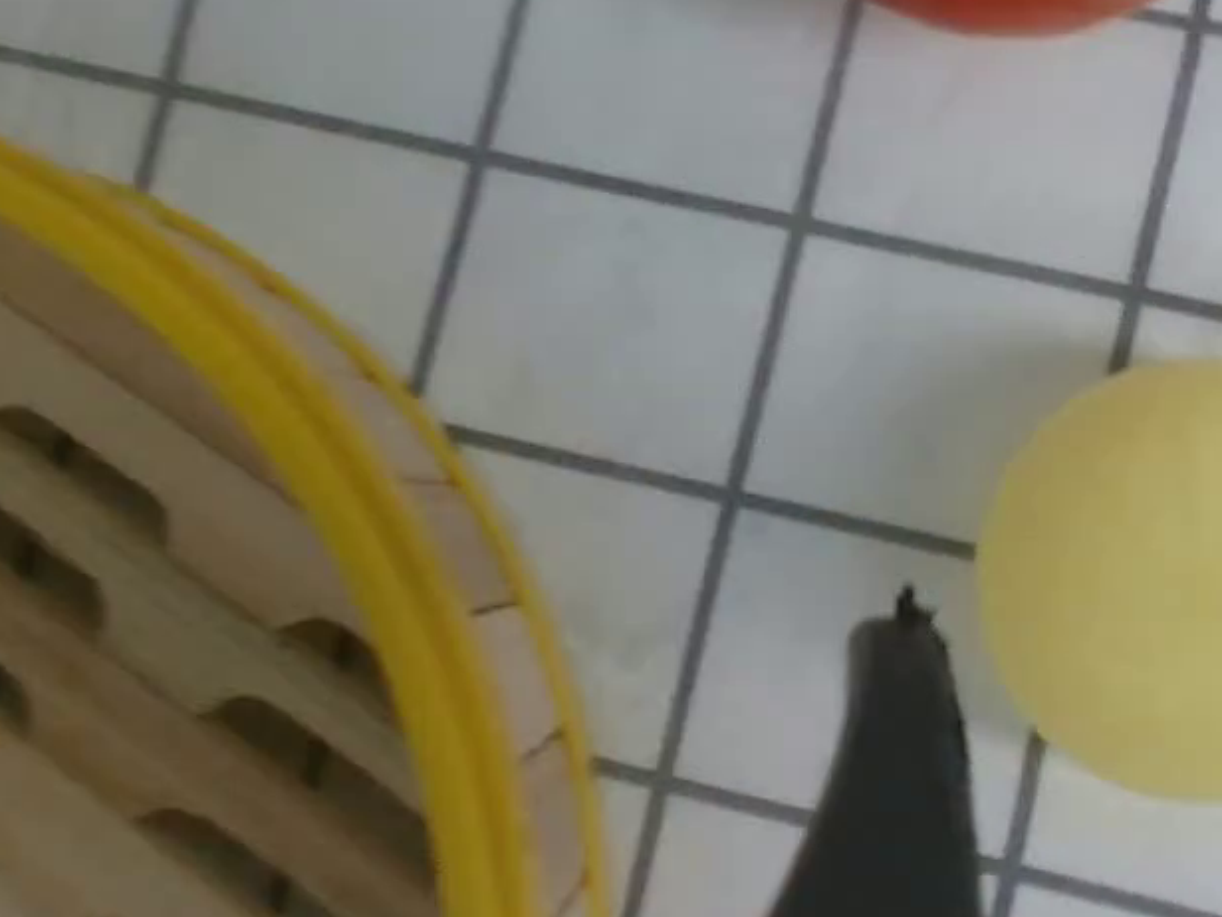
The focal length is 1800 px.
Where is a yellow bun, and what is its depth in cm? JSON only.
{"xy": [1211, 542], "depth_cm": 21.2}
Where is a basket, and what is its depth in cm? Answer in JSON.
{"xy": [30, 523], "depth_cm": 23.8}
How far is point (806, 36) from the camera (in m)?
0.27
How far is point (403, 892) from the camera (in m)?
0.22
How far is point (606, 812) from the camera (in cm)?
25.2
